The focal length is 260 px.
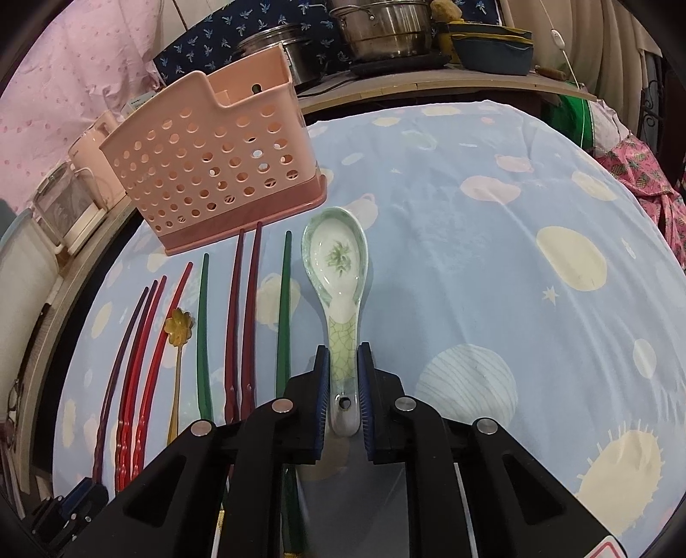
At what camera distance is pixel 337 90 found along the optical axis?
1.636 feet

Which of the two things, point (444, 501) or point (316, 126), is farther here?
point (316, 126)

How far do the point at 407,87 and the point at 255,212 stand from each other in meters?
0.433

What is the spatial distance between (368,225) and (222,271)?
118 millimetres

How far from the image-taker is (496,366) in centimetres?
10.1

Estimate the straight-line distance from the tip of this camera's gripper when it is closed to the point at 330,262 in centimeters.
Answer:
5.7

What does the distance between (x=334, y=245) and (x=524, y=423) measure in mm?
135

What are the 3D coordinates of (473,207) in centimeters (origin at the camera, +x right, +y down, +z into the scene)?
(8.9, -5.6, 16.3)

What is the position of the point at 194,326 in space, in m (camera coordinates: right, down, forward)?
(-0.108, 0.027, 0.169)

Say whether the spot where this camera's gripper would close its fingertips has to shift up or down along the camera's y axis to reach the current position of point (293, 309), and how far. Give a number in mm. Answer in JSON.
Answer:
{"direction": "up", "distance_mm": 24}

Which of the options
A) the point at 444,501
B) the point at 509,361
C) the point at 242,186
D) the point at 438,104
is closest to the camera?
the point at 444,501

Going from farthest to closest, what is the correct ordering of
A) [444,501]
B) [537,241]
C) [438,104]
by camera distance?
[438,104] → [537,241] → [444,501]

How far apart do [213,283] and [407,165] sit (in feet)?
0.642

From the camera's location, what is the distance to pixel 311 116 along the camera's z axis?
0.470m

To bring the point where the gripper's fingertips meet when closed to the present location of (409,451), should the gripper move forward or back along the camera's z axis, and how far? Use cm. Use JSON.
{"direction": "back", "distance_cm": 7.1}

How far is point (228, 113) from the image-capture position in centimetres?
14.8

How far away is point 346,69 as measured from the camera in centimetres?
82.8

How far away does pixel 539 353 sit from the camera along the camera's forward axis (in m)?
0.096

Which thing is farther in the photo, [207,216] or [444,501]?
[207,216]

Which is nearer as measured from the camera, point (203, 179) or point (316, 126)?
point (203, 179)

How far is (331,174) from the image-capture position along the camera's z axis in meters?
0.245

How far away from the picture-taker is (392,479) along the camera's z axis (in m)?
0.086

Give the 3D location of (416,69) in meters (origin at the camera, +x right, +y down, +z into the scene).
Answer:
(0.194, -0.596, 0.521)

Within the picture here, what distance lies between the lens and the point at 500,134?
236mm

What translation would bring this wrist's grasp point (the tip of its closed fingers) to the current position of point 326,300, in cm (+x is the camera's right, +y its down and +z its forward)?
(-1.1, -3.1, 1.1)

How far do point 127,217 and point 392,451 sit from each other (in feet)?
1.843

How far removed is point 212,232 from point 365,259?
0.525 ft
